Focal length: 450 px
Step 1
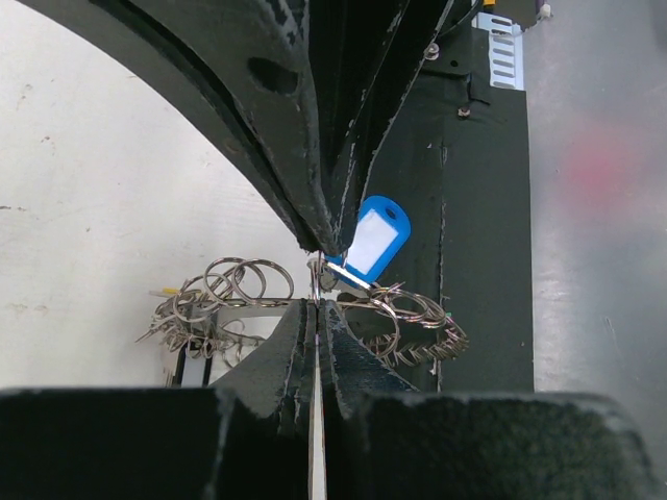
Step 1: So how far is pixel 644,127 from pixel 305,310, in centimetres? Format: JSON {"value_cm": 37.4}
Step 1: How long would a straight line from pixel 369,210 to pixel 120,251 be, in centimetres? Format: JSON {"value_cm": 18.8}
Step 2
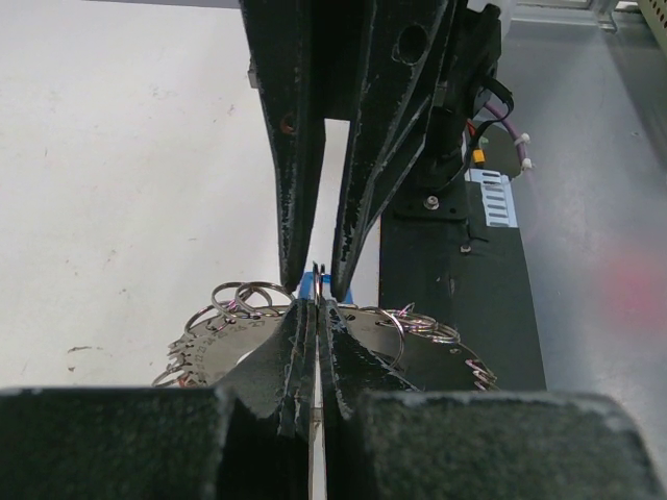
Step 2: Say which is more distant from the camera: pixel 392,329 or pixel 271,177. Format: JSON {"value": "pixel 271,177"}
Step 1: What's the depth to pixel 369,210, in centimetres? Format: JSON {"value_cm": 16.7}
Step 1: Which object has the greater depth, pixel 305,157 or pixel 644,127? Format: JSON {"value": "pixel 644,127"}
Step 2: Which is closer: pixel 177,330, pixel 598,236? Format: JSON {"value": "pixel 177,330"}
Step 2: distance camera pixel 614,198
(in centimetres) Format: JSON {"value_cm": 44.4}
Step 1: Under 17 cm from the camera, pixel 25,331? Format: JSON {"value": false}
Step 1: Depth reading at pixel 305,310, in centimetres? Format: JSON {"value_cm": 13.1}
